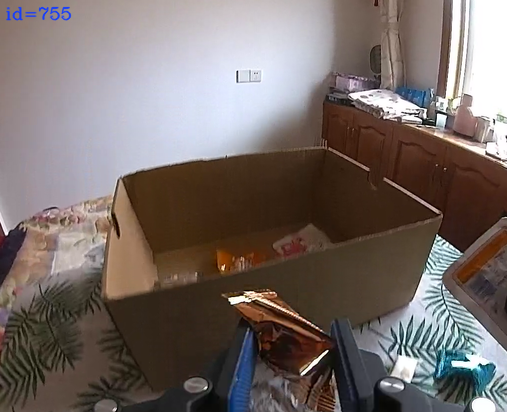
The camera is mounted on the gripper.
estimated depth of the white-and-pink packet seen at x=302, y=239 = 43.7cm
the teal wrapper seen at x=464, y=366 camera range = 20.9cm
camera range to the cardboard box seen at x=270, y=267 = 20.6cm
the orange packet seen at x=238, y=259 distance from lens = 38.6cm
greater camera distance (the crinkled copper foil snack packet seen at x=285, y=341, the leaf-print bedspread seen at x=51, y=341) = the leaf-print bedspread
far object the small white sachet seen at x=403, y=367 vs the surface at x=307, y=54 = the surface at x=307, y=54
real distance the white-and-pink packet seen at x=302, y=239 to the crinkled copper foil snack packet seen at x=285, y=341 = 33.7cm
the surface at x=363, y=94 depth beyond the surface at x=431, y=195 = 40.4cm
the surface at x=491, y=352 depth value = 23.3cm
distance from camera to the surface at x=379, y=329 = 28.9cm
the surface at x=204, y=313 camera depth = 20.6cm
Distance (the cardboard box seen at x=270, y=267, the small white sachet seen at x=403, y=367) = 16.5cm
